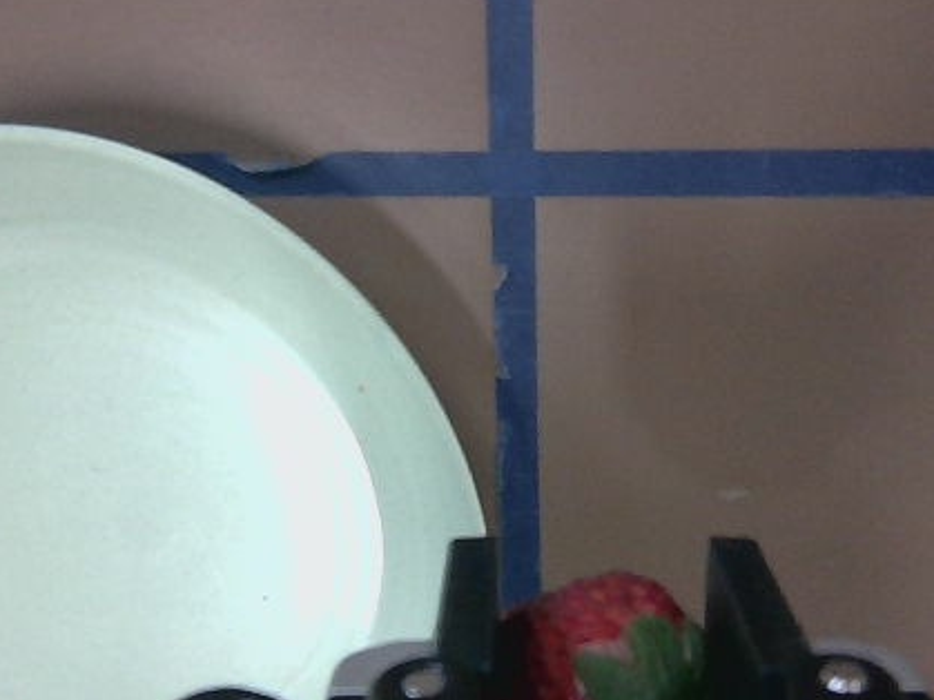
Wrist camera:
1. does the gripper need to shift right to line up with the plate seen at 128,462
no
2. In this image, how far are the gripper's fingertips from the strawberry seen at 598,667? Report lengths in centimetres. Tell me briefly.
2.3 cm.
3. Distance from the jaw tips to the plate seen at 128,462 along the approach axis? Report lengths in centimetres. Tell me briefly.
Around 7.6 cm forward.
